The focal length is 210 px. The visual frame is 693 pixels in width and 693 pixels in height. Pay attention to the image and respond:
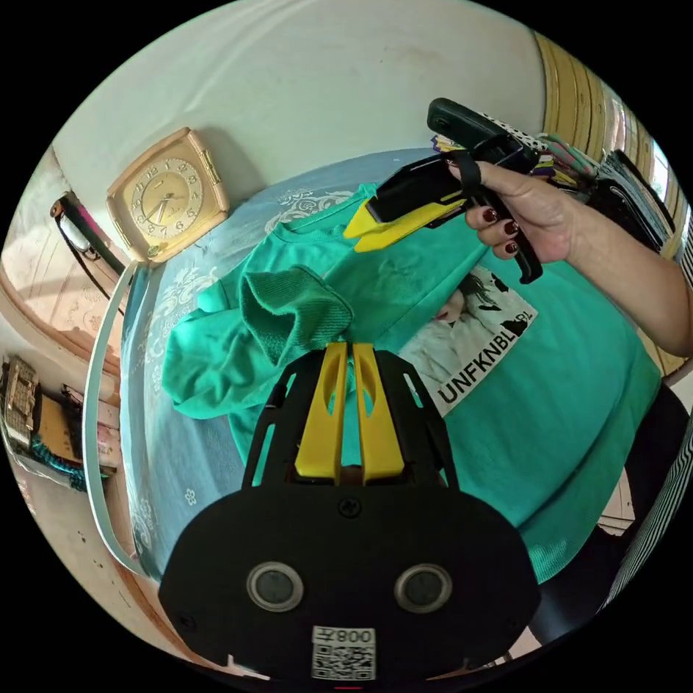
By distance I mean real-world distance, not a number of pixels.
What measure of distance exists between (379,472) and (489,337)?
0.765ft

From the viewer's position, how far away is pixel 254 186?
21.45 inches

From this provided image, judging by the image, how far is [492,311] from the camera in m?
0.232

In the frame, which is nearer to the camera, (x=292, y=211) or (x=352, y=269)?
(x=352, y=269)

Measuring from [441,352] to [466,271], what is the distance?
0.141 meters

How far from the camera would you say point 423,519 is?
0.135 ft

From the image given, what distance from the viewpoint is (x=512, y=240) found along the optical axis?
12.7 centimetres

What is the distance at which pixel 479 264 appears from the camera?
270 mm

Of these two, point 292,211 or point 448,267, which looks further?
point 292,211

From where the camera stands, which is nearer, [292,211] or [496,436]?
[496,436]

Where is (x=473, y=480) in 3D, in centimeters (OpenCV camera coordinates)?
(12.5, 13.2, 15.3)

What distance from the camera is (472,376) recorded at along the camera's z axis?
20.2cm

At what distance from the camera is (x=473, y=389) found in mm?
195

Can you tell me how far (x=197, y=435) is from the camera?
221mm

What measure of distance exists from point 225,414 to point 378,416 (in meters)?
0.229

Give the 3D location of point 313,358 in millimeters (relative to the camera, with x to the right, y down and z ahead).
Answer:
(-17, 6, 109)

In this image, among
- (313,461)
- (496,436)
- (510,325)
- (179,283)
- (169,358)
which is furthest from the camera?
(179,283)

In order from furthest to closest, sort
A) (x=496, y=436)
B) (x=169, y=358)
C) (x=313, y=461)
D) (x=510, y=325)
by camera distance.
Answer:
(x=169, y=358) > (x=510, y=325) > (x=496, y=436) > (x=313, y=461)

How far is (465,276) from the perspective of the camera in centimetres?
26.0

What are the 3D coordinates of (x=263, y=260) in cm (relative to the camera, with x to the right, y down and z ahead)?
(-15.8, -16.4, 35.6)

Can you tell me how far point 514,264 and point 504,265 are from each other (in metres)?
0.022

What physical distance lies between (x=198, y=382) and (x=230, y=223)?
491 mm
